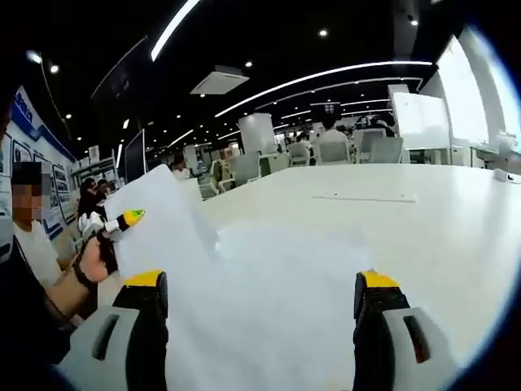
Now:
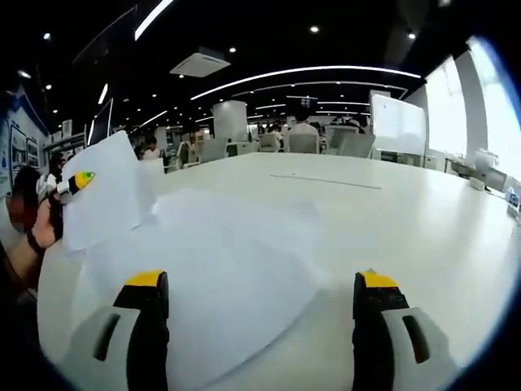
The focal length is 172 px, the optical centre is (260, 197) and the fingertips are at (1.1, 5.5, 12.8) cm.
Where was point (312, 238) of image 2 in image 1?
[360, 260]
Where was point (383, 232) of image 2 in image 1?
[418, 246]
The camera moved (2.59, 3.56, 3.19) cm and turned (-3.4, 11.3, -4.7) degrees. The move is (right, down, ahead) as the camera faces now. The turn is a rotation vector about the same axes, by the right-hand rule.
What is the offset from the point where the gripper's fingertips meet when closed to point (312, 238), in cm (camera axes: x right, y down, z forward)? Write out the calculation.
Match in image 1: (360, 260)
Lens distortion: too large to triangulate
Depth by eye ≈ 18.7 cm
Right of the camera ≈ 5.9 cm
Down from the camera ≈ 4.7 cm
From the fingertips = (right, down, depth) - fingertips = (5.9, 4.7, 18.7) - (1.1, 5.5, 12.8) = (4.8, -0.8, 5.9) cm
Between the fingers? no
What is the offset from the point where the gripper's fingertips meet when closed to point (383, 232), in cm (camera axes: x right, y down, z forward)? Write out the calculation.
Match in image 1: (418, 246)
Lens distortion: too large to triangulate
Depth by eye ≈ 17.6 cm
Right of the camera ≈ 15.8 cm
Down from the camera ≈ 4.5 cm
From the fingertips = (right, down, depth) - fingertips = (15.8, 4.5, 17.6) - (1.1, 5.5, 12.8) = (14.7, -1.0, 4.8) cm
Between the fingers? no
